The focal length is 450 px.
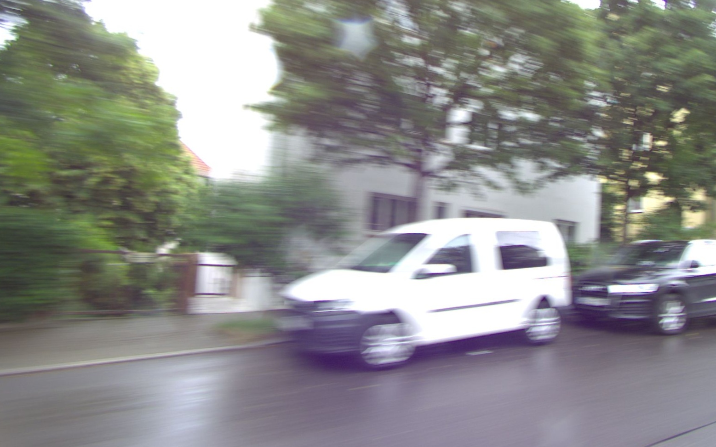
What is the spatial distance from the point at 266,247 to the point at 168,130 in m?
6.16

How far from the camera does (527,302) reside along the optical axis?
643cm

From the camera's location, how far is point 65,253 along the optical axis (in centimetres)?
950

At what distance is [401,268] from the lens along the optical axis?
17.8ft

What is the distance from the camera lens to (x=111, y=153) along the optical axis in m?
10.5

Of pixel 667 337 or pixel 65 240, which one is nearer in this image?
pixel 667 337

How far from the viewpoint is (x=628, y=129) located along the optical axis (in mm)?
11489

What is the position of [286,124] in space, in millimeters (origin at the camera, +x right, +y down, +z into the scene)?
(-1534, -2079, 10068)

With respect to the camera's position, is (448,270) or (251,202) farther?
(251,202)

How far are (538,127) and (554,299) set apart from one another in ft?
14.8

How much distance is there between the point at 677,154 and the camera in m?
11.4

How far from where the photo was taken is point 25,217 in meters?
8.98

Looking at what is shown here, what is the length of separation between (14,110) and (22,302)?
154 inches

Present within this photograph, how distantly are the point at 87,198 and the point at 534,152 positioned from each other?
21.1m

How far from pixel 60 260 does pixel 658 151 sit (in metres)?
15.8

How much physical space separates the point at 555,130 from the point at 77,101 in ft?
37.3

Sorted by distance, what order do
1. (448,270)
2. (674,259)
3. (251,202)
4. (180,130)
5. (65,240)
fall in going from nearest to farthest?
(448,270) → (251,202) → (674,259) → (65,240) → (180,130)

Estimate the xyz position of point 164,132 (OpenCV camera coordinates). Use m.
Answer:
(-4.60, -2.08, 11.24)

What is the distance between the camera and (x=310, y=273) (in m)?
6.55

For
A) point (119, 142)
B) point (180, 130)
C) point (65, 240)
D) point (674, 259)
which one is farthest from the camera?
point (180, 130)

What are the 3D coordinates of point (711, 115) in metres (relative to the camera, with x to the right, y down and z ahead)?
(10.27, -3.03, 12.59)

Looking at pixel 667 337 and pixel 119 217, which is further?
pixel 119 217

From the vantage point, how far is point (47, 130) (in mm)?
8362
